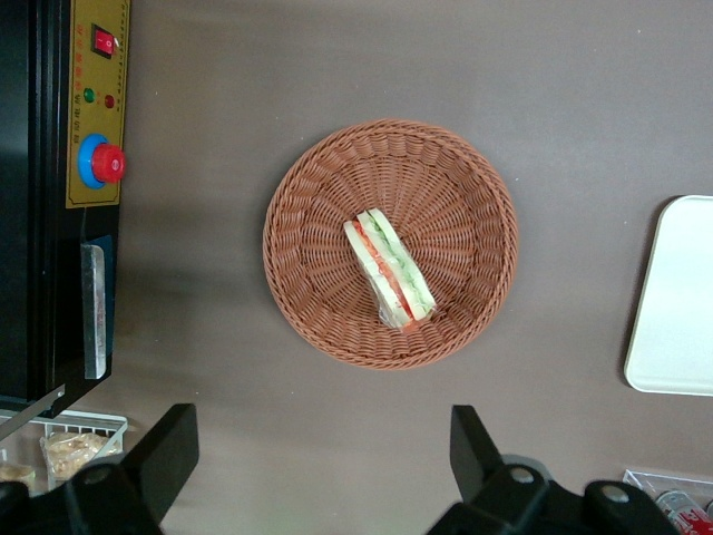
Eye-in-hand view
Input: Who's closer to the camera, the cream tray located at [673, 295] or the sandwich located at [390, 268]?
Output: The sandwich
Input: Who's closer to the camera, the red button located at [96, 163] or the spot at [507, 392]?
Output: The red button located at [96, 163]
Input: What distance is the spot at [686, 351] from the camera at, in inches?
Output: 22.8 inches
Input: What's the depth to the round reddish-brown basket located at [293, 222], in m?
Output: 0.528 metres
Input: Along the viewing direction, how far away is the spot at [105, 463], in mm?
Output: 110 millimetres
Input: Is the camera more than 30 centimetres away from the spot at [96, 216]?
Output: Yes
